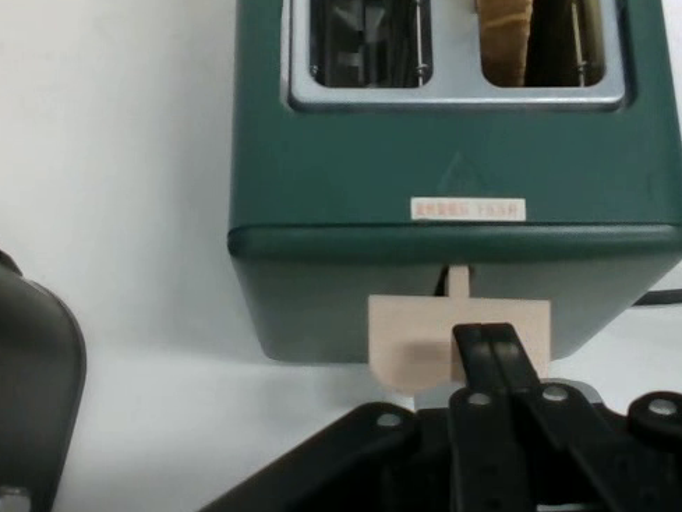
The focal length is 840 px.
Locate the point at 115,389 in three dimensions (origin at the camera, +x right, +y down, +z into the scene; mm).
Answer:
(-97, 58, 363)

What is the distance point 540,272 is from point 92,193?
0.800 ft

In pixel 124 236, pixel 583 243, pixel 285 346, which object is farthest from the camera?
pixel 124 236

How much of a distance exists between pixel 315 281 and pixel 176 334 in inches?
6.08

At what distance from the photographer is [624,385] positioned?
358 mm

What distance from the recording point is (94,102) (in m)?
0.417

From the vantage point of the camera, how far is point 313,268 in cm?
22.4

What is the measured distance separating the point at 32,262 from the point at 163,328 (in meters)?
0.069

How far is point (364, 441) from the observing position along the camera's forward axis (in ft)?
0.458

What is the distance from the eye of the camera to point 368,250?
0.217 meters

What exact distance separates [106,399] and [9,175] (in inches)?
4.79

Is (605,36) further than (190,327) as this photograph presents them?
No

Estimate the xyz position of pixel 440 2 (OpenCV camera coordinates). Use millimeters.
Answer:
(28, -71, 240)

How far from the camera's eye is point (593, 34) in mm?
240

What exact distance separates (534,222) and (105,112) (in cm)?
26.6

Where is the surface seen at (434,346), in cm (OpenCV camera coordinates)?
(2.3, 2.3, 20.9)

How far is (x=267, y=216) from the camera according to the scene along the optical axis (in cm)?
21.7

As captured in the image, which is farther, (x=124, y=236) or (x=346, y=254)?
(x=124, y=236)

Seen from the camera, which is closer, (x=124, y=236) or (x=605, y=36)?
(x=605, y=36)

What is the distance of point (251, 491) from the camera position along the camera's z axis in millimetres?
127

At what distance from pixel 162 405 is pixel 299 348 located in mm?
74

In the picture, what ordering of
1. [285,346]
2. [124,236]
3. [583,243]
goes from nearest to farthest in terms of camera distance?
[583,243] < [285,346] < [124,236]

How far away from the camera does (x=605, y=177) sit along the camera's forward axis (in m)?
0.219
